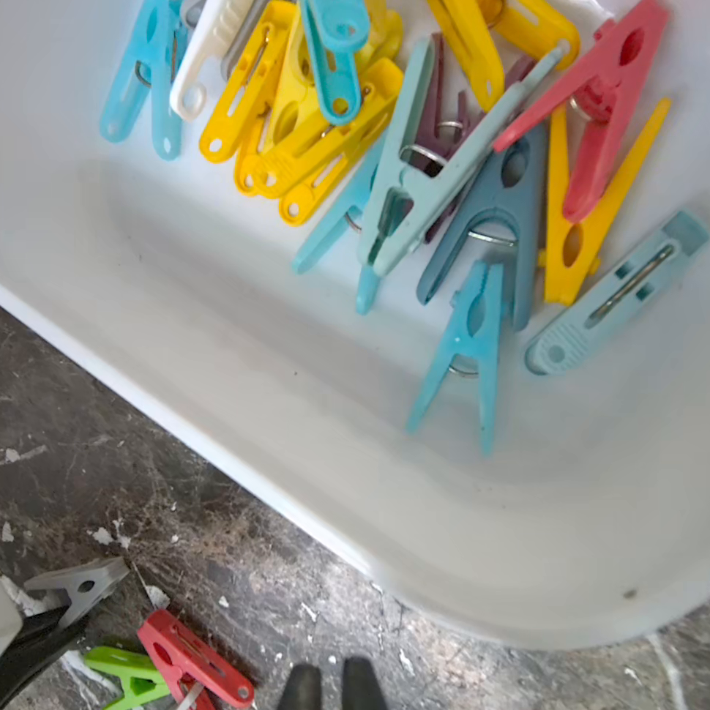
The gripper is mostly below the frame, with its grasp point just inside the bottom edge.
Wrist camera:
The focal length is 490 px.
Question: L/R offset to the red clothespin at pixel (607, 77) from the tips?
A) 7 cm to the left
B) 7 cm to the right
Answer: B) 7 cm to the right

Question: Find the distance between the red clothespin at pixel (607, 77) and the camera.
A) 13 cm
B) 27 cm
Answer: A) 13 cm

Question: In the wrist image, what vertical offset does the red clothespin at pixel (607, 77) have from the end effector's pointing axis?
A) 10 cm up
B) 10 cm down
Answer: A) 10 cm up

